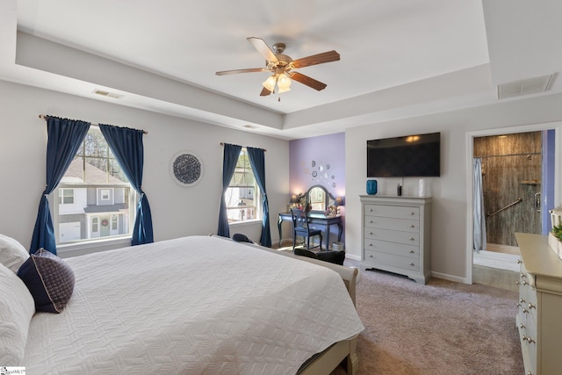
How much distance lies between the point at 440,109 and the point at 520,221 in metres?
3.20

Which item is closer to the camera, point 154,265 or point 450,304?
point 154,265

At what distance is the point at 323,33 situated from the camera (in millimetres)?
2291

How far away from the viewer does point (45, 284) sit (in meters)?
1.32

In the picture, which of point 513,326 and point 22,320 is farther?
point 513,326

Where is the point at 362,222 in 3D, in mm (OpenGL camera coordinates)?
(1286, -556, -4078)

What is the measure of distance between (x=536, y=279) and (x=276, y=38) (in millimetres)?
2514

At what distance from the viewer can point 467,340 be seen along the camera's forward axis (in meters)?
2.23

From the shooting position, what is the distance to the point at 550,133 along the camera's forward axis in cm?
372

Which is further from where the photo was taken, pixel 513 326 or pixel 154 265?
pixel 513 326

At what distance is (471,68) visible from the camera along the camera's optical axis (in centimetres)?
288

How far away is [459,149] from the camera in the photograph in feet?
11.6

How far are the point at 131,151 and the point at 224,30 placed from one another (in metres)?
2.17

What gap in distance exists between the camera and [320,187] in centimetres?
536

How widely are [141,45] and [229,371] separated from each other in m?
2.80

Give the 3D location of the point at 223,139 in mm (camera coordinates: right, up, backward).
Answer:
(-1037, 871, -4645)

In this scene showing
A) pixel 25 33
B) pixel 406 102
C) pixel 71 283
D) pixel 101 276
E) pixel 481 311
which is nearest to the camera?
pixel 71 283

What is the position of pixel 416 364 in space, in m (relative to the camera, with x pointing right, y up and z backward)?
(1.03, -1.34, -1.95)

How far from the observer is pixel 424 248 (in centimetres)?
352

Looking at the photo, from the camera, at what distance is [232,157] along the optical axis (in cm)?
471

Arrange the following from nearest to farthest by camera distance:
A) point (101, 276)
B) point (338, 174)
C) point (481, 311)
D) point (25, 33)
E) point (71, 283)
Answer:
1. point (71, 283)
2. point (101, 276)
3. point (25, 33)
4. point (481, 311)
5. point (338, 174)

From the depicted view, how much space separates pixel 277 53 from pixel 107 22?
1.46m

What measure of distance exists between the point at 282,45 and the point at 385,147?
2.45 metres
